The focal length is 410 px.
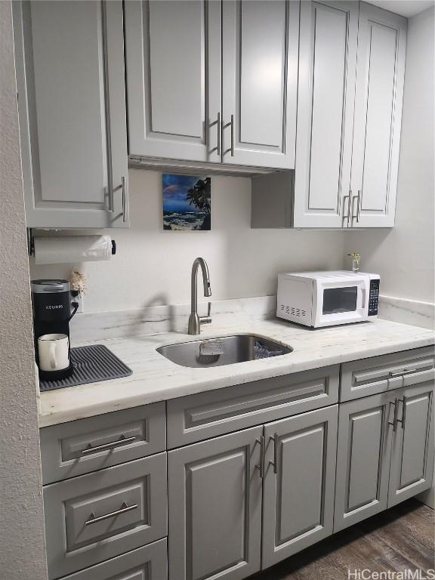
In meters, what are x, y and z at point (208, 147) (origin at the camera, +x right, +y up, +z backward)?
(-0.04, 0.58, -1.68)

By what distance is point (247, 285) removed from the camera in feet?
7.59

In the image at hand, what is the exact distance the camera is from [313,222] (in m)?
2.02

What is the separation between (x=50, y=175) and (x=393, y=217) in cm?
180

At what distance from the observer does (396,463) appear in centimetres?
203

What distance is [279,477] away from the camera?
1.64 metres

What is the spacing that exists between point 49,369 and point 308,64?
1.69 m

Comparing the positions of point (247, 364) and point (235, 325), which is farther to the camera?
point (235, 325)

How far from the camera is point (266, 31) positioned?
1743 millimetres

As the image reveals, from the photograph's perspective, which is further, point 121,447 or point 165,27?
point 165,27

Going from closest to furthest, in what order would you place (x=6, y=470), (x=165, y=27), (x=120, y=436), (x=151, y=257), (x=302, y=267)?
1. (x=6, y=470)
2. (x=120, y=436)
3. (x=165, y=27)
4. (x=151, y=257)
5. (x=302, y=267)

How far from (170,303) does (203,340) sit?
268mm

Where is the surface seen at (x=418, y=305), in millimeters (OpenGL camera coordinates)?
(1079, -83, -2221)

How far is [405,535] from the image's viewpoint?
78.9 inches

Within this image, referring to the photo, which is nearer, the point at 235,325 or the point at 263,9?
the point at 263,9

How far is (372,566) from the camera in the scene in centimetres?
181

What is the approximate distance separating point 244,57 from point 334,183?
0.73 metres

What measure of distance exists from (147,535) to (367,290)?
1579 mm

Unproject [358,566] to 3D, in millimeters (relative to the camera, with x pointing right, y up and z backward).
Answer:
(619, -1213, -1819)

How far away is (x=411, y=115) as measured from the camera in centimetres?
221

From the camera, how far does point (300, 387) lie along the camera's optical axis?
1.65 meters

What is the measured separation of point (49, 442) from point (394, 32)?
8.06 ft

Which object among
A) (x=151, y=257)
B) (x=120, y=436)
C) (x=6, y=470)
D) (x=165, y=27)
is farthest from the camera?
(x=151, y=257)
